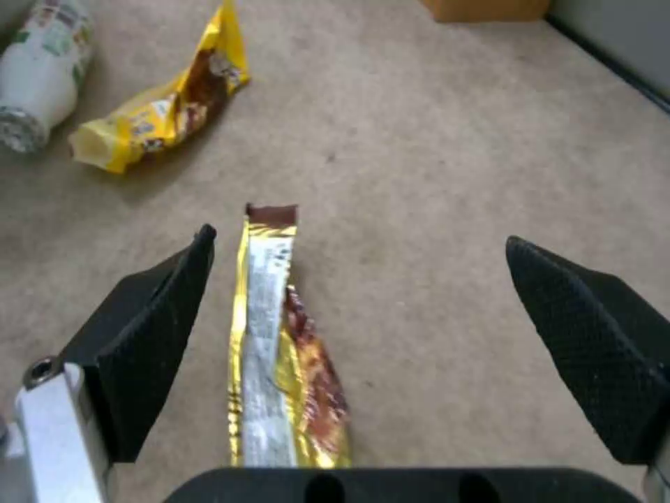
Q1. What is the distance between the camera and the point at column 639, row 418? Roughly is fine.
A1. 0.07 m

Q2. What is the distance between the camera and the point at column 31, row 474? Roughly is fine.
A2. 0.06 m

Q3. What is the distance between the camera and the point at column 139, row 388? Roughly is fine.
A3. 0.08 m

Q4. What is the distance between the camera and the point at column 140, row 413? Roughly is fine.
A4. 0.08 m

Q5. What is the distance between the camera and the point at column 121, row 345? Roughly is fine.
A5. 0.07 m

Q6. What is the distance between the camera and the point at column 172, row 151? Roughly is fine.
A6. 0.31 m

